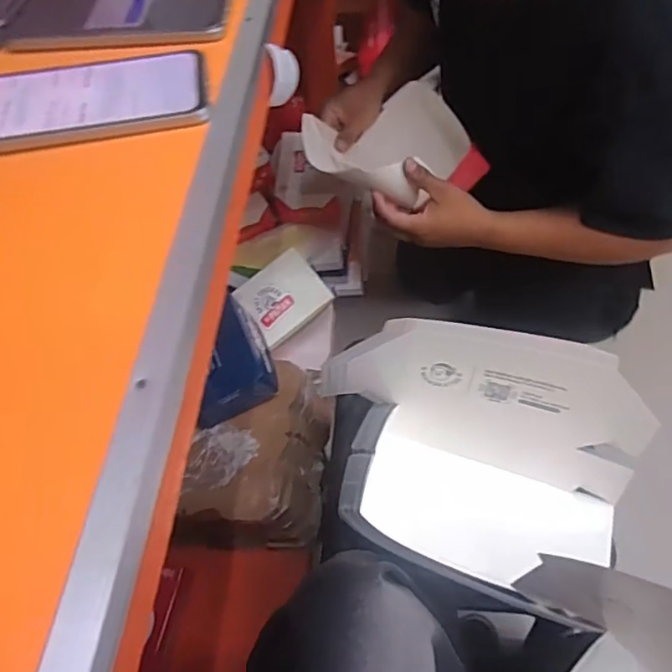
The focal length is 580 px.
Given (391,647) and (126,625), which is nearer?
(126,625)

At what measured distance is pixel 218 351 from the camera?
0.840 metres

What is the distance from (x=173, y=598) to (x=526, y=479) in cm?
50.3

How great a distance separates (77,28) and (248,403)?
518 millimetres

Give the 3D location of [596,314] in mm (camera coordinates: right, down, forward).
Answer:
(549, -46, 1216)

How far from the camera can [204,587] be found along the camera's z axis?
2.806 ft

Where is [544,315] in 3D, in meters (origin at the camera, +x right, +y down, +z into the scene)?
(0.447, -0.043, 1.241)

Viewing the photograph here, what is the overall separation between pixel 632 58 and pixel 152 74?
42.6cm

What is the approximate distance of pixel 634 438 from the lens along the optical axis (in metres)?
0.527

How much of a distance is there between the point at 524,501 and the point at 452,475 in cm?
7.6

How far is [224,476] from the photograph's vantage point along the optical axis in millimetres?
793

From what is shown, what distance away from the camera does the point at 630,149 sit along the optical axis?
0.561m

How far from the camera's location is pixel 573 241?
717 mm

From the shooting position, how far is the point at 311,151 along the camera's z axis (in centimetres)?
78.0

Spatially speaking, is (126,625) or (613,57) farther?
(613,57)

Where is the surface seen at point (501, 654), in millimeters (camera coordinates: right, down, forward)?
(167, 320, 589)

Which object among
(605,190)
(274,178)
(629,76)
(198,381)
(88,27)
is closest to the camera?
(198,381)

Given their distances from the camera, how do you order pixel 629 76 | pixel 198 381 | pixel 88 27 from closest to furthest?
pixel 198 381, pixel 88 27, pixel 629 76

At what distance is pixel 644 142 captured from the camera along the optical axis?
54.6 centimetres

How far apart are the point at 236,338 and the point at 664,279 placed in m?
1.276

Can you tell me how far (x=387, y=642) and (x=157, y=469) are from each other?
0.618 feet

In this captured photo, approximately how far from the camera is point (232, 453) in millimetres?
812

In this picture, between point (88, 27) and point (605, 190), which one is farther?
point (605, 190)
